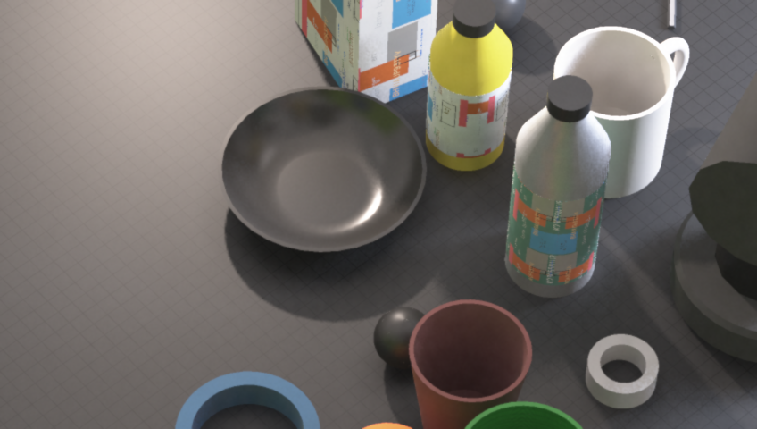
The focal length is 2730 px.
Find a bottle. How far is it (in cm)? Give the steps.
Location: (469, 88)
Edges: (429, 82), (509, 87)
Size in the image = sqrt((509 - 429)^2 + (87 - 82)^2) = 80 px
True size ≈ 5.7 cm
Depth = focal length * true size / size in the image = 2730 * 5.7 / 80 = 194.5 cm
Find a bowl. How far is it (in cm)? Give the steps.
Location: (321, 169)
Edges: (218, 168), (426, 168)
Size in the image = 426 - 218 = 208 px
True size ≈ 15.0 cm
Depth = focal length * true size / size in the image = 2730 * 15.0 / 208 = 196.9 cm
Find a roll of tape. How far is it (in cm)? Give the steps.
Location: (626, 352)
Edges: (615, 407), (628, 335)
Size in the image = sqrt((628 - 615)^2 + (407 - 335)^2) = 73 px
True size ≈ 5.2 cm
Depth = focal length * true size / size in the image = 2730 * 5.2 / 73 = 194.5 cm
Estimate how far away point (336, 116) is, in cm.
201.3
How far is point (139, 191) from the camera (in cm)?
198.5
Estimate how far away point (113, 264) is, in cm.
194.6
